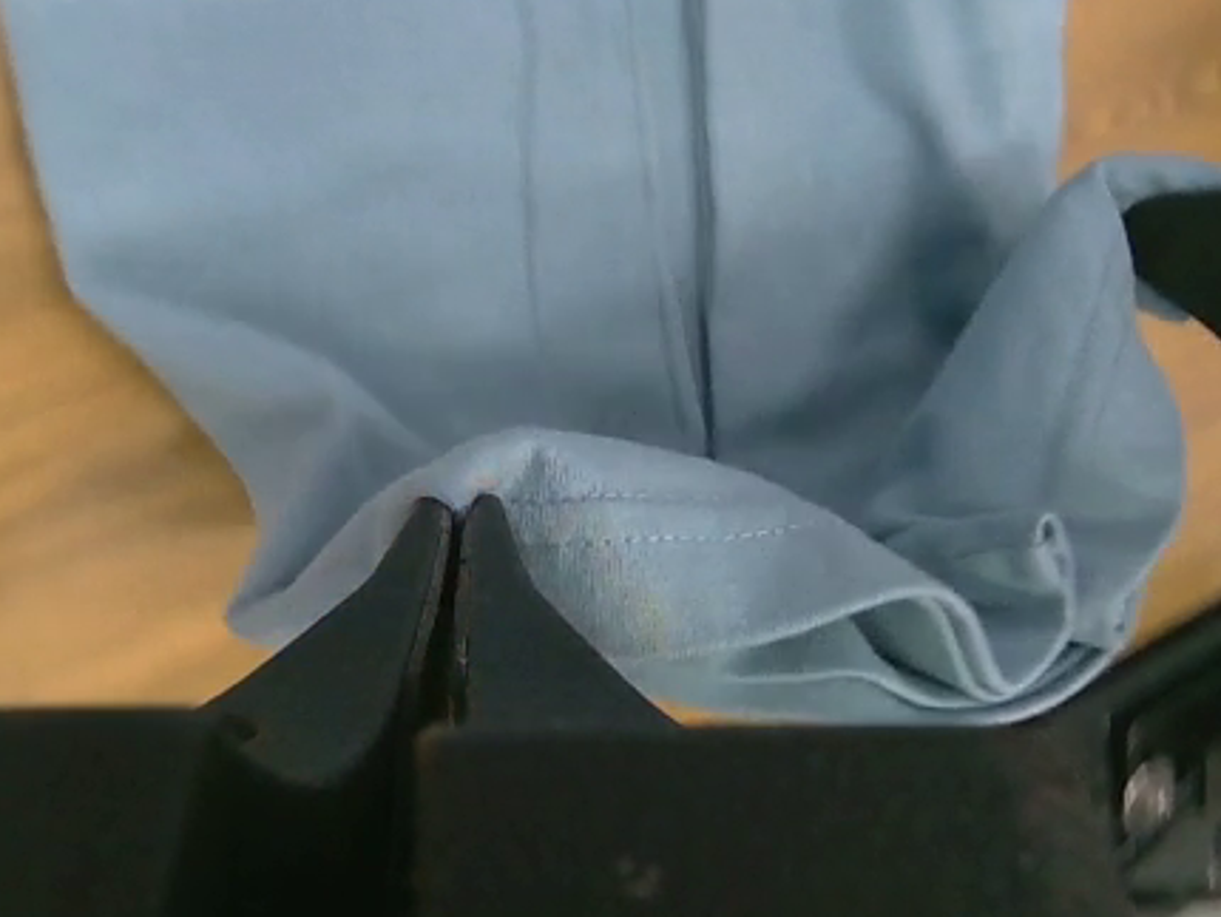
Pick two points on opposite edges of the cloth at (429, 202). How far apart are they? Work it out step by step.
True size ≈ 20.9 cm
Edges: (46, 202), (1123, 202)
Apparent size = 1123 − 46 = 1077 px
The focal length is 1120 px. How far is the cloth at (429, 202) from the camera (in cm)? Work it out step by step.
Distance = focal length × true size / apparent size = 1120 × 20.9 / 1077 = 21.7 cm
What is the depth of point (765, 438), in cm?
27.3
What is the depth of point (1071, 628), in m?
0.226
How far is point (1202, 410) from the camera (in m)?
0.371
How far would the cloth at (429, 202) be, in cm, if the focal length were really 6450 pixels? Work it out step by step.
Distance = focal length × true size / apparent size = 6450 × 20.9 / 1077 = 125.2 cm
